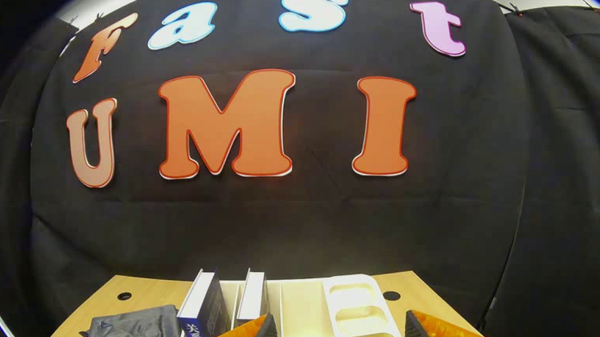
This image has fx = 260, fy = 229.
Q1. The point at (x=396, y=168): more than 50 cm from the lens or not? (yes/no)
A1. Yes.

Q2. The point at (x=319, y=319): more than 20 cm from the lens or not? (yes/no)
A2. Yes.

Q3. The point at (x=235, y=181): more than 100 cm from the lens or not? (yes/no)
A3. No.

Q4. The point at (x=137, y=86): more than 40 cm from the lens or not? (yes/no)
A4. Yes.

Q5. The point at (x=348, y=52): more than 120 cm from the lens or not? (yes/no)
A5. No.

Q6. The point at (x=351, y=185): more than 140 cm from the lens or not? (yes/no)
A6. No.

